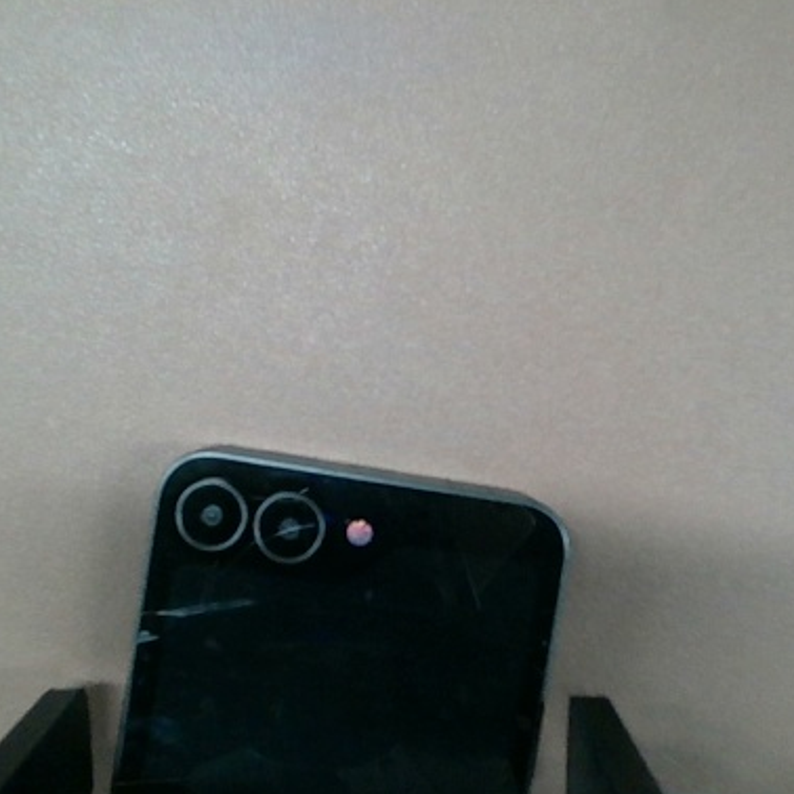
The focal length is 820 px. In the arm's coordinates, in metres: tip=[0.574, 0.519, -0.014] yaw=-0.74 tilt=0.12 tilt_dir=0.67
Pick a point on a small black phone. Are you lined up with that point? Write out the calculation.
Small black phone: at (335, 708)
Spot straight below the gripper: (335, 715)
Offset right in the image: about 0.000 m
Offset up in the image: about 0.008 m
Image right, in the arm's axes = (cos(yaw), sin(yaw)) = (cos(-0.74), sin(-0.74)) = (0.738, -0.674)
Image up, in the arm's axes = (-sin(yaw), cos(yaw)) = (0.674, 0.738)
Move = offset right * image right + offset up * image up = 0.000 * (0.738, -0.674) + 0.008 * (0.674, 0.738) = (0.005, 0.006) m
Target = tip + move = (0.574, 0.519) + (0.005, 0.006) = (0.579, 0.525) m
Length of the move = sqrt(0.005^2 + 0.006^2) = 0.008 m
Lined up (within 0.02 m)? 0.008 < 0.02, so yes
